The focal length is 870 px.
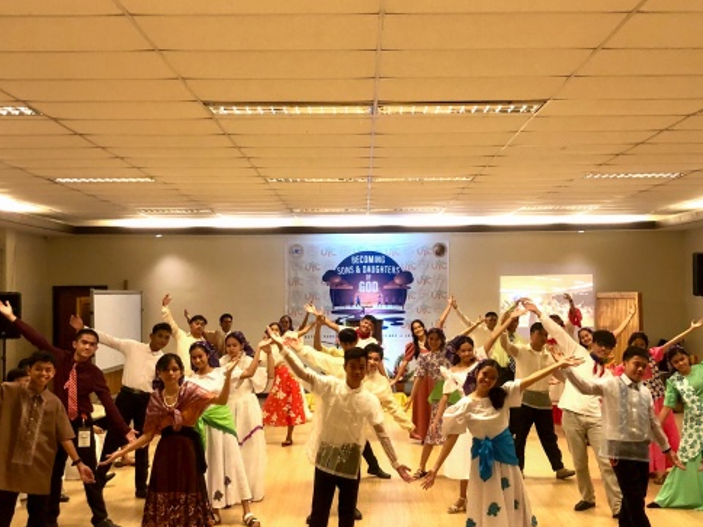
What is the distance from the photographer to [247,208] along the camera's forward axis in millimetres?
12165

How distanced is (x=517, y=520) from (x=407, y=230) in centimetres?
983

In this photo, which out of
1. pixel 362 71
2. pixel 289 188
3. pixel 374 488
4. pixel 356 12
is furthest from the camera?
pixel 289 188

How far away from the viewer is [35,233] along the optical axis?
558 inches

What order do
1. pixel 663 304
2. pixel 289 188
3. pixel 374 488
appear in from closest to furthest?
pixel 374 488 → pixel 289 188 → pixel 663 304

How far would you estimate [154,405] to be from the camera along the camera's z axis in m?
5.35

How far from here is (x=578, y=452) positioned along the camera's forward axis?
22.9 feet

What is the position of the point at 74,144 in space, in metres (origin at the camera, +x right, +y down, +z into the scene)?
(-2.16, -0.93, 6.89)

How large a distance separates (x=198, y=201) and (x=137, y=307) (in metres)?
4.09

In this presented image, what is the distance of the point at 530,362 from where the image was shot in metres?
8.06

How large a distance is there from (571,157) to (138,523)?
4.72 meters

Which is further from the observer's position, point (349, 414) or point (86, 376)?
point (86, 376)

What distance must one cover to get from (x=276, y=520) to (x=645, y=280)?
10.1 metres

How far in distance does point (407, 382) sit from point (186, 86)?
8.97 meters

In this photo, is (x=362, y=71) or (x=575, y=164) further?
(x=575, y=164)

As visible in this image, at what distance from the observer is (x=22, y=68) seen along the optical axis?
4642 mm

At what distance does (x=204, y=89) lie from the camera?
5112 millimetres

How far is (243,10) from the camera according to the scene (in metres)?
3.75

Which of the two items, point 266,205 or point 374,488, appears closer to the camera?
point 374,488

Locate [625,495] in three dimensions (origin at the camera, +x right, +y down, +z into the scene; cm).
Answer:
(173, 147, 540)

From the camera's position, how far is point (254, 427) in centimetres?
713

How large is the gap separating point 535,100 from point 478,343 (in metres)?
8.39

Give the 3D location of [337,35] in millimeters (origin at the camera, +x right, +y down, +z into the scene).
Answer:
(-63, -1069, 4093)
